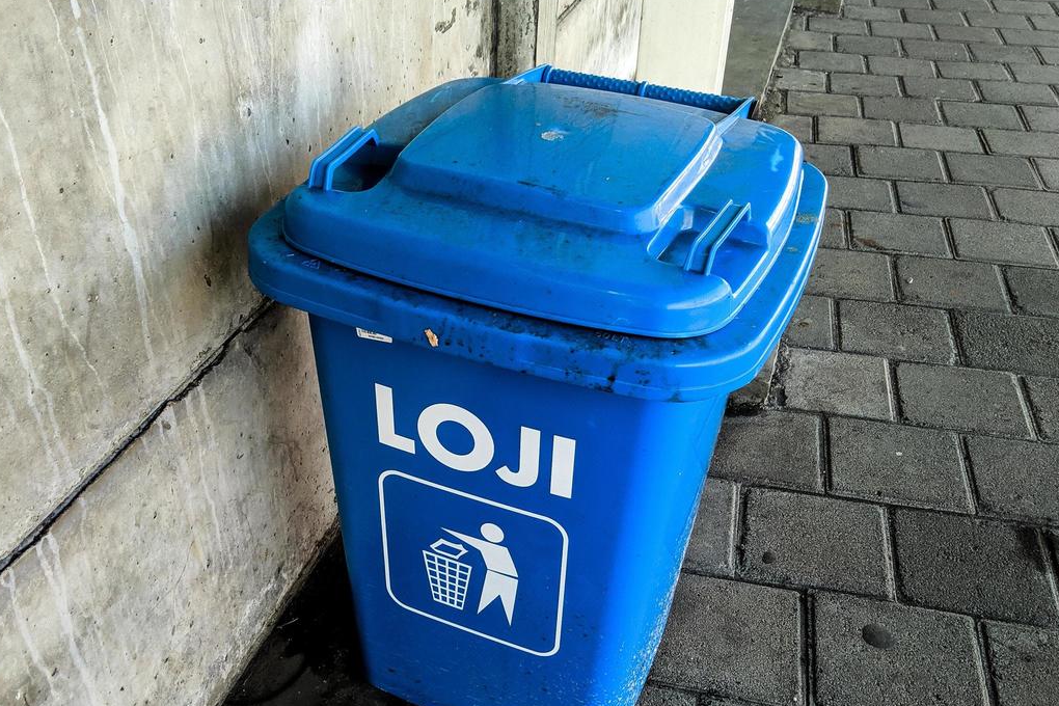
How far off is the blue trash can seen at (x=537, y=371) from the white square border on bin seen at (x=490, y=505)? around 19.0 cm
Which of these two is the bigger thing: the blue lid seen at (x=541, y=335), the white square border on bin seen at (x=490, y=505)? the blue lid
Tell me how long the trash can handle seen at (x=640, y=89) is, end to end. around 25.4 cm
